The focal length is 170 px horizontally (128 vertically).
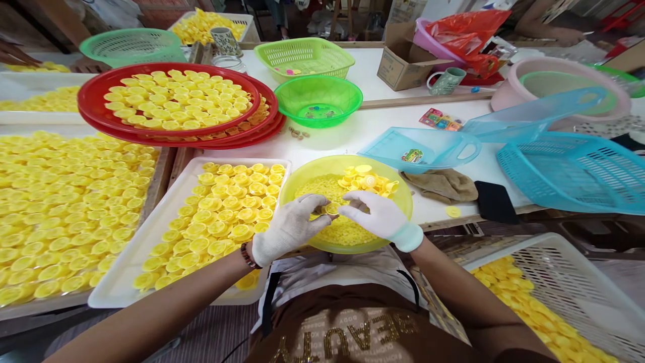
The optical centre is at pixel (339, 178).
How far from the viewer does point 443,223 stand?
1.325 ft

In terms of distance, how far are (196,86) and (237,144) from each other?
215 mm

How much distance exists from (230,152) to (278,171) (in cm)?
21.1

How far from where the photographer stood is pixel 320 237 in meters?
0.329

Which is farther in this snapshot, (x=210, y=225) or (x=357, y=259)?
(x=357, y=259)

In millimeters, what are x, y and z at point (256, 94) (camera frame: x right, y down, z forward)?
(-229, -307, 456)

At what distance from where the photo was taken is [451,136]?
1.744 feet

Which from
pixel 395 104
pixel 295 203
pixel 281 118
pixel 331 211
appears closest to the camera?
pixel 295 203

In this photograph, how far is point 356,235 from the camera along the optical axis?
336 millimetres

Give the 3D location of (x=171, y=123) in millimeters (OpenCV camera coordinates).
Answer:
(-371, -163, 366)

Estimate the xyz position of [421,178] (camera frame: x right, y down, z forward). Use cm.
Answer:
(23.7, 0.1, 47.8)

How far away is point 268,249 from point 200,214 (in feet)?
0.743

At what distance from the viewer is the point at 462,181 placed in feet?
1.604

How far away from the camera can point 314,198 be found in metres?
0.270

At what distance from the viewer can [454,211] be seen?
44.8 centimetres

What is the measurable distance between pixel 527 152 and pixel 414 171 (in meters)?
0.301

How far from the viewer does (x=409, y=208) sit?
35.4 cm

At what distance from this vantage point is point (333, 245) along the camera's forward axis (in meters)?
0.314

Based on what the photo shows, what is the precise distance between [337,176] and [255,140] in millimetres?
297

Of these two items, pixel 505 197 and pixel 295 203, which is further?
pixel 505 197

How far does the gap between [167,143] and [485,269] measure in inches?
45.79

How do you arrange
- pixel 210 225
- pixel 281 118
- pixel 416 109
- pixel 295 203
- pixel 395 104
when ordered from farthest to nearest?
pixel 416 109 > pixel 395 104 > pixel 281 118 > pixel 210 225 > pixel 295 203
